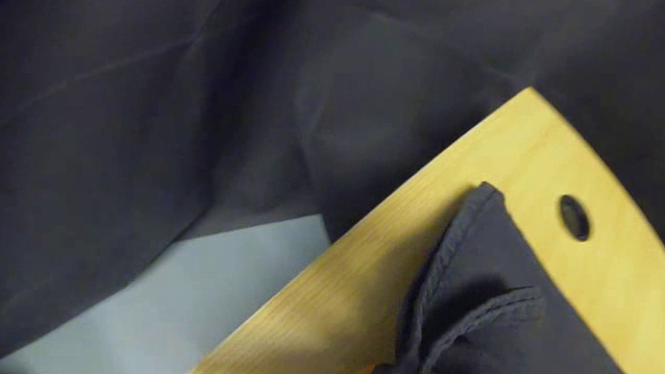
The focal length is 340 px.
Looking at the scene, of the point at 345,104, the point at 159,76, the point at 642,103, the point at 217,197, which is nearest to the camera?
the point at 642,103

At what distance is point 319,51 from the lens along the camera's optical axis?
553 millimetres

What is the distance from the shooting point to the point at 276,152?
75.5cm

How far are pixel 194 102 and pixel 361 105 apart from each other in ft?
0.98

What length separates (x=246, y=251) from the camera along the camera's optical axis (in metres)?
0.98

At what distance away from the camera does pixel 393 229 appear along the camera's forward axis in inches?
8.49

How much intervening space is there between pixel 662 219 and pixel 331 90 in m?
0.62

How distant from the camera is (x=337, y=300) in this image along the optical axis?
0.18 m

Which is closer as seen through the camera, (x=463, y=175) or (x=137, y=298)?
(x=463, y=175)

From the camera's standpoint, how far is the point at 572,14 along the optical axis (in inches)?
11.89

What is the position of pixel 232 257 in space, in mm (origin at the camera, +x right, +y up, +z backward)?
(-308, -230, -961)

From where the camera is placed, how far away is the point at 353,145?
0.67 meters

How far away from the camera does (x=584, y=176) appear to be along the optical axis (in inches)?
12.22

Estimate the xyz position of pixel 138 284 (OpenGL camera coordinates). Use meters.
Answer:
(-0.617, -0.302, -0.866)

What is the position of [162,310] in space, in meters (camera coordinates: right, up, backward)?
(-0.530, -0.383, -0.843)

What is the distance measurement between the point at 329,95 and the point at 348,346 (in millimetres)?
537

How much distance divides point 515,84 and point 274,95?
1.396 feet

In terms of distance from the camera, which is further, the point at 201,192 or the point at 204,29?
the point at 201,192

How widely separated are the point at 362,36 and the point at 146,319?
987 mm

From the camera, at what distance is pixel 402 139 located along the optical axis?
628 millimetres

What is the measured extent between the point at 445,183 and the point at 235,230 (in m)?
0.86

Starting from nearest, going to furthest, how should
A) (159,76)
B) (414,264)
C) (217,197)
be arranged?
(414,264) < (159,76) < (217,197)
